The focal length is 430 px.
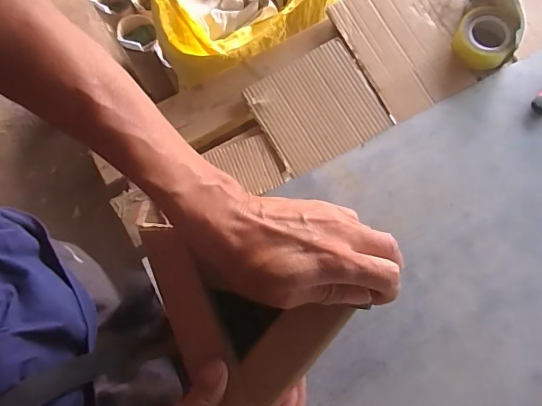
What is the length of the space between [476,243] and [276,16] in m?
0.51

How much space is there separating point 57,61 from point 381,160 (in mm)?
546

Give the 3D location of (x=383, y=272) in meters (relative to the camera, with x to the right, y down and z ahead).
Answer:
(0.078, 0.048, 0.294)

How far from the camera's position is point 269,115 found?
73.5 centimetres

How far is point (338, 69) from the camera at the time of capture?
747mm

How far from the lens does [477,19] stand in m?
0.72

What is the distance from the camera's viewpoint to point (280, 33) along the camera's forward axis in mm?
739

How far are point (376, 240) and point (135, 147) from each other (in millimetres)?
184

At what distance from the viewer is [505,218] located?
69.2 centimetres

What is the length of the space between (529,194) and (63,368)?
716mm

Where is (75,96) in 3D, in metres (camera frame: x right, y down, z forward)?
(-0.123, -0.067, 0.271)

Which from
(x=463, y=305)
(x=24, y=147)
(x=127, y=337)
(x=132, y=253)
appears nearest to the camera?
(x=463, y=305)

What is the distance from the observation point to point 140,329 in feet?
3.99

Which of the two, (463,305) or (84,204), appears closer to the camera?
(463,305)

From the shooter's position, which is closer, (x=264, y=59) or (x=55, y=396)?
(x=55, y=396)

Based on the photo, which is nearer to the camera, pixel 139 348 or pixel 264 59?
pixel 264 59

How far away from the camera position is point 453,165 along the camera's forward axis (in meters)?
0.70

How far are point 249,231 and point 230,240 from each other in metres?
0.01

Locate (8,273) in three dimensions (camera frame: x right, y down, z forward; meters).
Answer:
(-0.273, 0.074, 0.447)

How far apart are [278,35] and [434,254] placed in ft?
1.50

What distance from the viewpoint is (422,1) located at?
2.518 feet

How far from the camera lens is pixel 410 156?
2.325ft

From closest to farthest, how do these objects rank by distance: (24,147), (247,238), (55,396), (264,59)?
(247,238) → (55,396) → (264,59) → (24,147)
